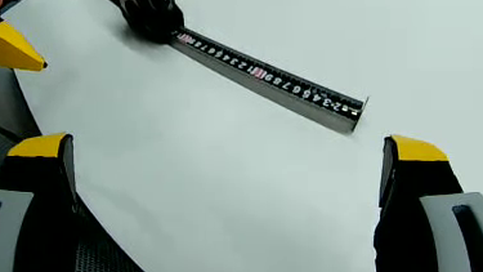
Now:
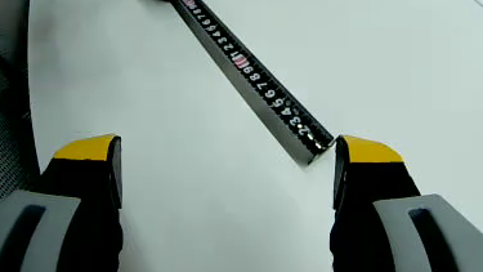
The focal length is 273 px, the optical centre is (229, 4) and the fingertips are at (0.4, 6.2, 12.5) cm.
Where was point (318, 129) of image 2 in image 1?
[348, 101]
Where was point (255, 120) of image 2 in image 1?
[292, 115]
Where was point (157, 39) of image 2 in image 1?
[170, 79]
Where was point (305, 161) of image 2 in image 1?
[348, 129]
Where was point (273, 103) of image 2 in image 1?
[303, 96]
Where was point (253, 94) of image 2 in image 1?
[280, 95]
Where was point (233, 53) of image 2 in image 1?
[249, 68]
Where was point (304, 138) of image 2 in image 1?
[340, 112]
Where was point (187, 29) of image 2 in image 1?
[193, 61]
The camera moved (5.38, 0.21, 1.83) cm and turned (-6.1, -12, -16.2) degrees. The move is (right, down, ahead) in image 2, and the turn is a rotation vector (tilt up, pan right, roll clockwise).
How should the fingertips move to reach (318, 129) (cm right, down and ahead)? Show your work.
In image 1: (348, 101)
Lens distortion: noticeable, but triangulation still works here
With the camera's turn undone = (348, 101) rotated by (6.1, 12, 16.2) degrees = (385, 118)
Parallax in x = 385 - 318 = 67 px
Pixels from centre = 385 - 229 = 156 px
Depth = (focal length * move right - pixels from centre * move ahead) / parallax = (273 * 5.38 - 156 * 1.83) / 67 = (1468.74 - 285.48) / 67 = 1183.26 / 67 = 17.7 cm
Right of the camera ~ 6.5 cm
Down from the camera ~ 9.2 cm
From the fingertips = (right, down, depth) - fingertips = (6.5, 9.2, 17.7) - (0.4, 6.2, 12.5) = (6.1, 3.0, 5.2) cm
If I closed now, would that point be between the fingertips? no
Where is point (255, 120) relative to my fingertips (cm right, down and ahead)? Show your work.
In image 1: (292, 115)
Lens distortion: noticeable, but triangulation still works here
With the camera's turn undone = (292, 115) rotated by (6.1, 12, 16.2) degrees = (320, 109)
Parallax in x = 320 - 255 = 65 px
Pixels from centre = 320 - 229 = 91 px
Depth = (focal length * move right - pixels from centre * move ahead) / parallax = (273 * 5.38 - 91 * 1.83) / 65 = (1468.74 - 166.53) / 65 = 1302.21 / 65 = 20.0 cm
Right of the camera ~ 2.1 cm
Down from the camera ~ 9.1 cm
From the fingertips = (right, down, depth) - fingertips = (2.1, 9.1, 20.0) - (0.4, 6.2, 12.5) = (1.7, 2.9, 7.5) cm
If I closed now, would that point be between the fingertips? no
